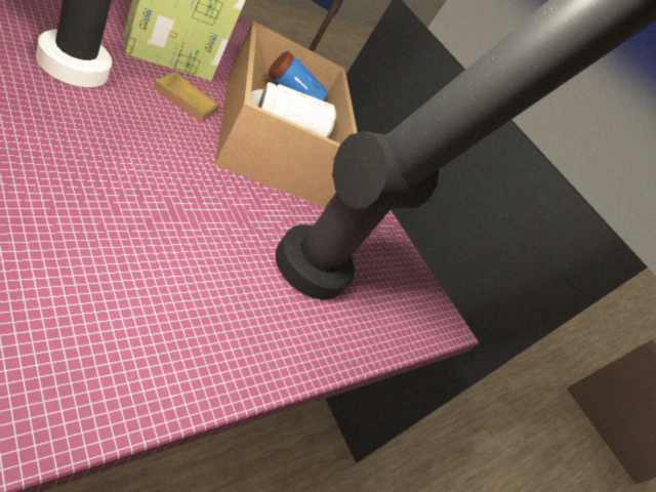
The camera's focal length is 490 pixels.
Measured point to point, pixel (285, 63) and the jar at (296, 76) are 1.2in apart.
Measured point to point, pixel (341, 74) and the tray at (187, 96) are 12.1in apart.
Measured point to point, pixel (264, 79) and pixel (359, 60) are 23.2in apart.
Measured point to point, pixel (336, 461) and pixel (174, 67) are 48.5in apart.
